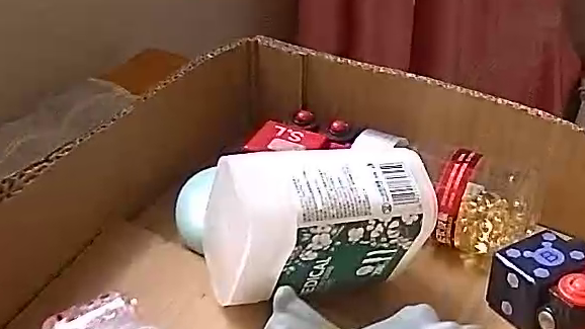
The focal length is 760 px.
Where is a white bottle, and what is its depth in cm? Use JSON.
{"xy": [322, 223], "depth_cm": 28.1}
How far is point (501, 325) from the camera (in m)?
0.33
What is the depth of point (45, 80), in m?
0.52
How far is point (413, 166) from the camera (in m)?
0.31
